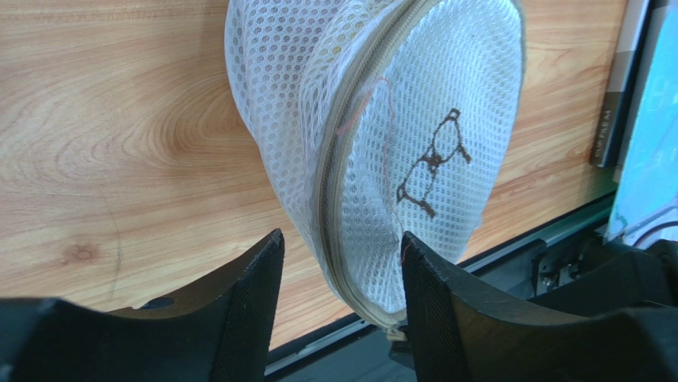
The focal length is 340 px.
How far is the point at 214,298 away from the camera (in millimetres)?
77

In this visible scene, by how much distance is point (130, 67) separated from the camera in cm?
17.3

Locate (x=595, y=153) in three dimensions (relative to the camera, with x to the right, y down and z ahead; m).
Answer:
(0.299, -0.048, 0.404)

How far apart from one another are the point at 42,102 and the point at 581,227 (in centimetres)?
53.1

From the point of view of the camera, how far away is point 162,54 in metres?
0.179

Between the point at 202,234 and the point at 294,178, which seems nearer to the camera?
the point at 294,178

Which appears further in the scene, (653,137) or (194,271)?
(653,137)

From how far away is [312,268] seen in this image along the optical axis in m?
0.258

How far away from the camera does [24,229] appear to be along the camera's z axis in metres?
0.169

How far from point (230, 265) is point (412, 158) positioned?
0.092 meters

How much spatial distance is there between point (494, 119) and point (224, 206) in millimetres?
164

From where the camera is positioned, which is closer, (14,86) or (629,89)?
(14,86)

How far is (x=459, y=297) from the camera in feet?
0.260

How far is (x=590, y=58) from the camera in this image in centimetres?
36.0

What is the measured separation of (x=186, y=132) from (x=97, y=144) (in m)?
0.043

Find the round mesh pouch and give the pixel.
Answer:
(413,119)

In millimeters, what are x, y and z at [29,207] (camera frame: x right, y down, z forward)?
(-155, 6, 168)

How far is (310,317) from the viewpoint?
0.269 metres
